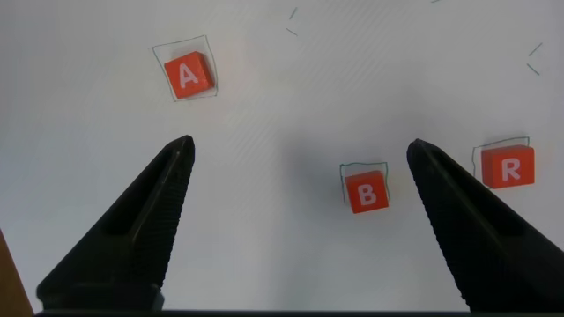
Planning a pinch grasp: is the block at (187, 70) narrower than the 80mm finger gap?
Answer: yes
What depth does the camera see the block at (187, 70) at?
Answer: 227mm
